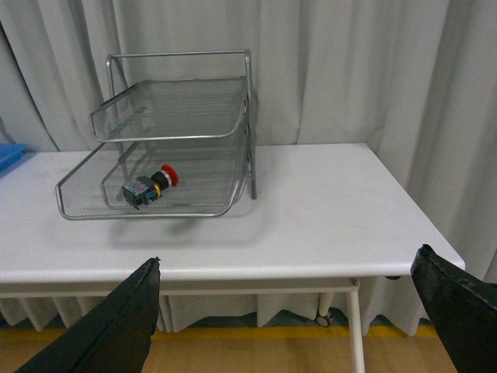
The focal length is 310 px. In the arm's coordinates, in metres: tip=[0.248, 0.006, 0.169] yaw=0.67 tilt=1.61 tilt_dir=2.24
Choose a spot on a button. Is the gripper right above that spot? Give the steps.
Button: at (149, 186)
Going straight down, the gripper lands: below the image
Error right in the image ≈ -0.157 m
Error up in the image ≈ 0.317 m
Image right, in the arm's axes = (cos(yaw), sin(yaw)) = (cos(0.67), sin(0.67)) = (0.784, 0.621)
Image up, in the arm's axes = (-sin(yaw), cos(yaw)) = (-0.621, 0.784)
Move = error right × image right + error up × image up = -0.157 × (0.784, 0.621) + 0.317 × (-0.621, 0.784) = (-0.320, 0.151) m
Target = tip + move = (0.248, 0.006) + (-0.320, 0.151) = (-0.072, 0.157) m
Distance to move = √((-0.320)² + 0.151²) = 0.354 m
Lined up (within 0.02 m)? 0.354 ≥ 0.02, so no
